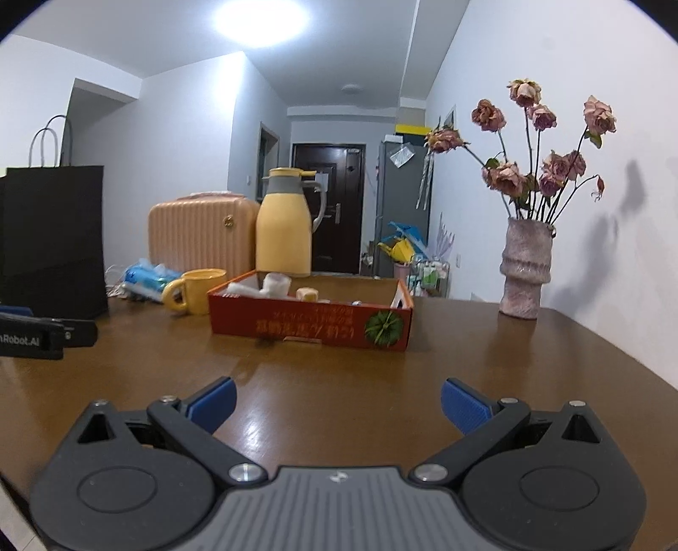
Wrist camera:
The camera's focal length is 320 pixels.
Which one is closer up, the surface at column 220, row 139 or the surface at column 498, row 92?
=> the surface at column 498, row 92
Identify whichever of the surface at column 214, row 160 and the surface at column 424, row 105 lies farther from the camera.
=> the surface at column 424, row 105
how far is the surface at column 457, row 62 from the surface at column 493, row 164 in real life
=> 2.04 m
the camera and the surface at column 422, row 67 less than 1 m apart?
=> no
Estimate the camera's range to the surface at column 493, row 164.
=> 0.57 m
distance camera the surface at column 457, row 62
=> 1.76 m
